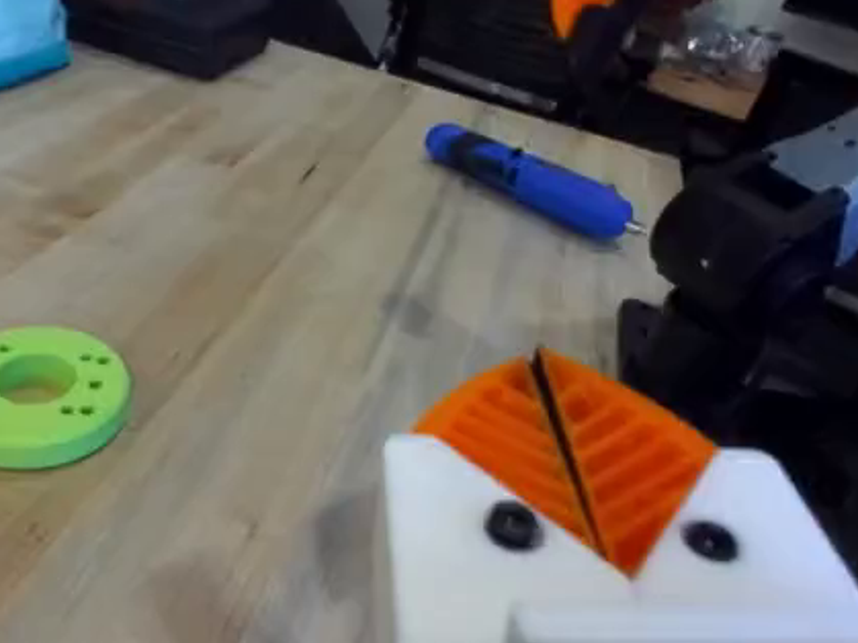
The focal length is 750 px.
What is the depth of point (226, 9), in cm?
79.2
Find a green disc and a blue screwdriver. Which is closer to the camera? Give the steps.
Green disc: pixel (31, 398), depth ≈ 37.5 cm
Blue screwdriver: pixel (529, 173), depth ≈ 65.7 cm
Comparison: 37.5 < 65.7
Closer: green disc
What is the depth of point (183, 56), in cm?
76.5
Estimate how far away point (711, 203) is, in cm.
39.7
